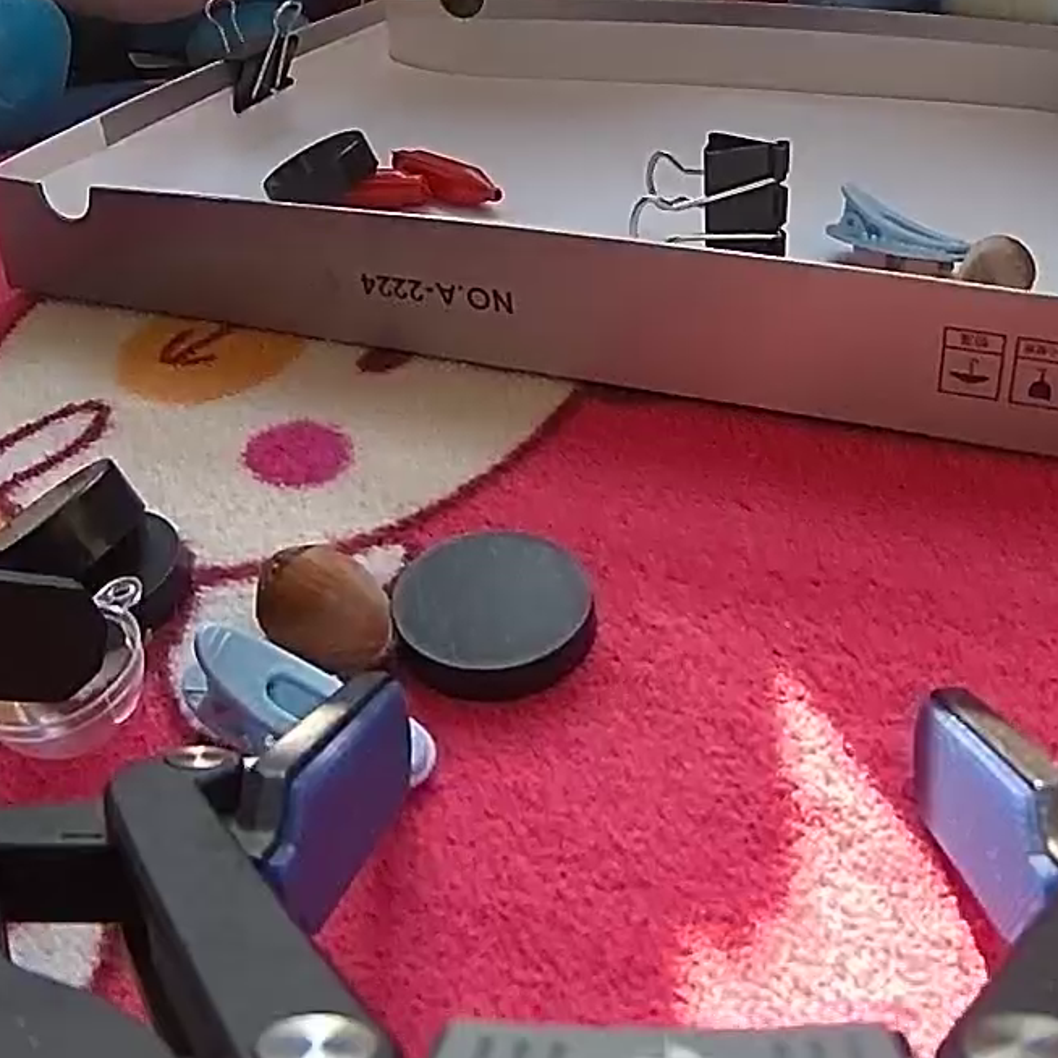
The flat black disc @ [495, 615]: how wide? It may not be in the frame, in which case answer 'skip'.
33 millimetres
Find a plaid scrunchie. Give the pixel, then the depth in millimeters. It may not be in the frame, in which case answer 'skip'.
skip
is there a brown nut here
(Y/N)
Y
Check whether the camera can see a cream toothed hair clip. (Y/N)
N
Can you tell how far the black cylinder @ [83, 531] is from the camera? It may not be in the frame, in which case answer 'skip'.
181 millimetres
